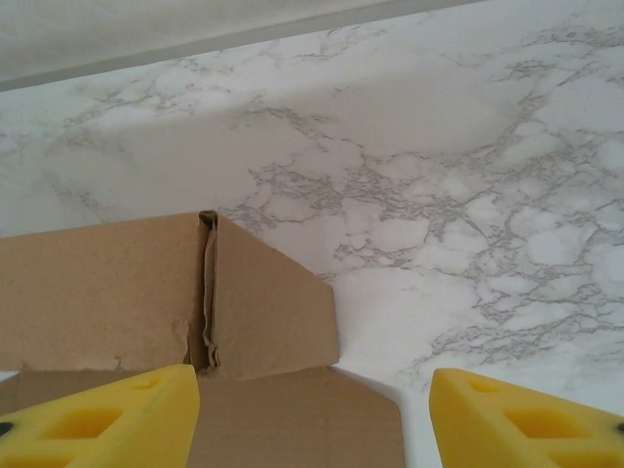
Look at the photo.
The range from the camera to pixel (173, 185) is 0.33 m.
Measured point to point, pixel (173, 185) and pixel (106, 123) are 0.12 m apart.
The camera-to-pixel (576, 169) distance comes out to 0.24 m.
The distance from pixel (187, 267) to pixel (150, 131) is 0.29 m.
